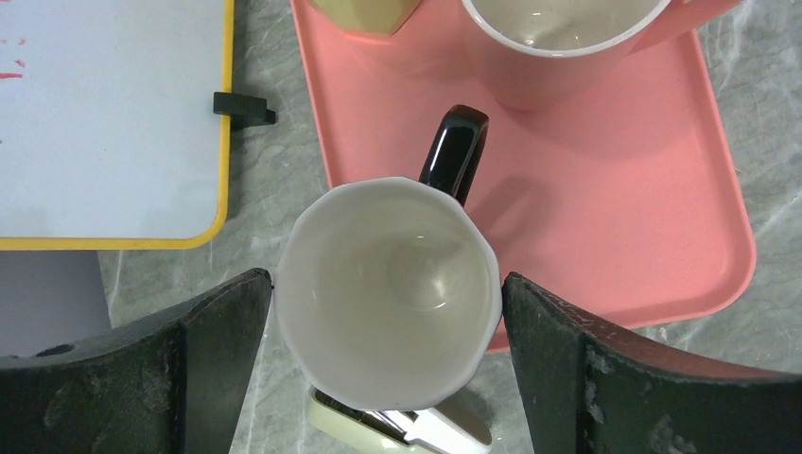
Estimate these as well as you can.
Tell me the distance from the camera to the pale pink cup. [cm] Number only.
16.4
does the pink tray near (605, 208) fall within 8 cm of gripper tips
no
How far is the pale pink cup laterally from where the fingertips are, in cm?
right: 5.9
